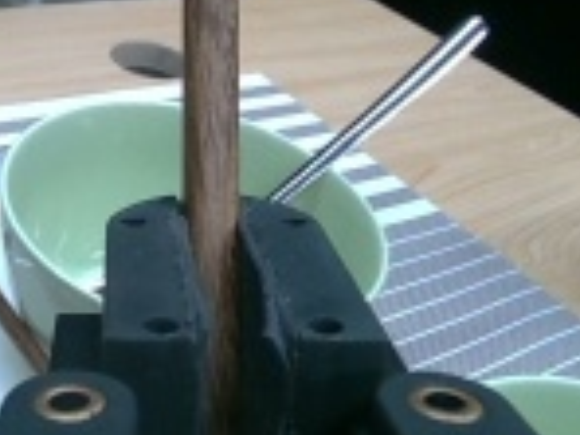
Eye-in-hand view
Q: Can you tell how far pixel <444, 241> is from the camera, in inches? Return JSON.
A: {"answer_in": 17}
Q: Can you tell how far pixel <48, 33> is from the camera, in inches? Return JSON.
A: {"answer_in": 20}
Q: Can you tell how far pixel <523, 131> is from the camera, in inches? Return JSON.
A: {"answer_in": 22}
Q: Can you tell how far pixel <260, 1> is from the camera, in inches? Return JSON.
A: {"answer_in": 25}
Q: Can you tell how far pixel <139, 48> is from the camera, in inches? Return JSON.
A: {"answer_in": 20}
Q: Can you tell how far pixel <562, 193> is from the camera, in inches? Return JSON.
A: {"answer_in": 20}
